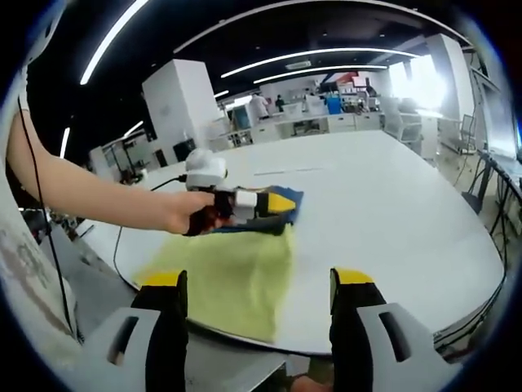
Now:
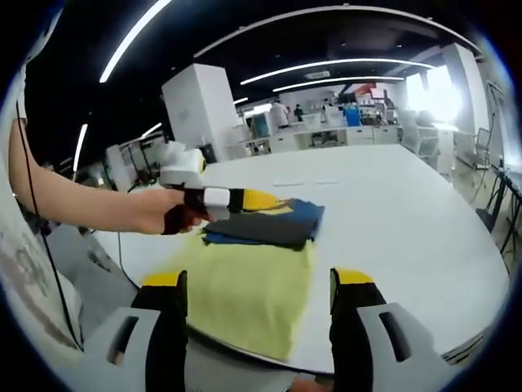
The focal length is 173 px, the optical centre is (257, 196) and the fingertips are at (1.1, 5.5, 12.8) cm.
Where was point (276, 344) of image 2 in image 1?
[261, 327]
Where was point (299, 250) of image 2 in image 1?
[279, 234]
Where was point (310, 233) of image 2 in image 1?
[289, 218]
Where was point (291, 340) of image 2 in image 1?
[275, 323]
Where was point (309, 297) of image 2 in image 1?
[290, 280]
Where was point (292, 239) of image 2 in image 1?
[271, 224]
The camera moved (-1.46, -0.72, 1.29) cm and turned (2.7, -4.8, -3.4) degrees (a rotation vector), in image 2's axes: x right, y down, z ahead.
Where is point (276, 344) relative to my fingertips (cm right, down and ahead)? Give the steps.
In image 1: (261, 327)
Lens distortion: too large to triangulate
Depth ≈ 17.1 cm
Right of the camera ≈ 2.5 cm
Down from the camera ≈ 20.1 cm
From the fingertips = (right, down, depth) - fingertips = (2.5, 20.1, 17.1) - (1.1, 5.5, 12.8) = (1.4, 14.6, 4.3) cm
Is that point where the fingertips would close? no
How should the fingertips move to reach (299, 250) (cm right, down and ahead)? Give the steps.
In image 1: (279, 234)
Lens distortion: small
Without the rotation = (279, 234) rotated by (-2.7, 4.8, 3.4) degrees = (292, 245)
Disparity in x = 292 - 299 = -7 px, too small to triangulate
Depth ≈ 33.8 cm
Right of the camera ≈ 8.7 cm
Down from the camera ≈ 11.0 cm
From the fingertips = (right, down, depth) - fingertips = (8.7, 11.0, 33.8) - (1.1, 5.5, 12.8) = (7.6, 5.5, 21.0) cm
Is that point where the fingertips would close? no
